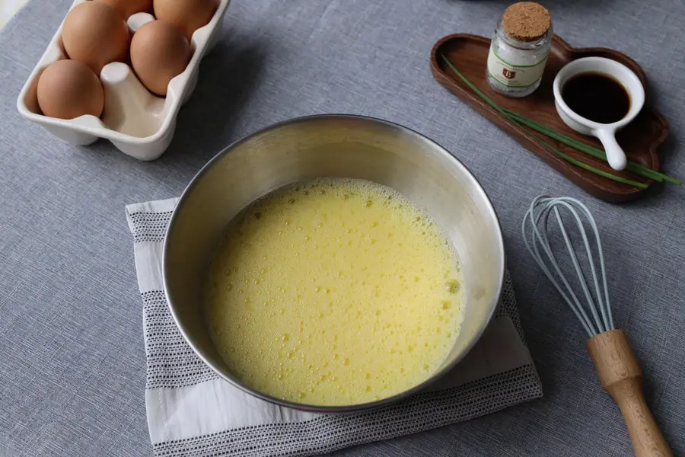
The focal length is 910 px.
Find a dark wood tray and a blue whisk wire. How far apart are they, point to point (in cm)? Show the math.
Dark wood tray: pixel (547, 116), depth ≈ 69.2 cm
Blue whisk wire: pixel (553, 267), depth ≈ 64.4 cm
Gap in the image plane ≈ 11.3 cm
Depth gap = 69.2 - 64.4 = 4.8 cm
Distance = √(gap in the image plane² + depth gap²) = √(11.3² + 4.8²) = 12.3 cm
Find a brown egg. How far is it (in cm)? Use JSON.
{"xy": [159, 55], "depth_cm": 65.8}
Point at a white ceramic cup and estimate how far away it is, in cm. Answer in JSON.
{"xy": [597, 126], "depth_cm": 66.3}
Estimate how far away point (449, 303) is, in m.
0.607
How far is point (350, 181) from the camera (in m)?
0.654
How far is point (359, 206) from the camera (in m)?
0.644
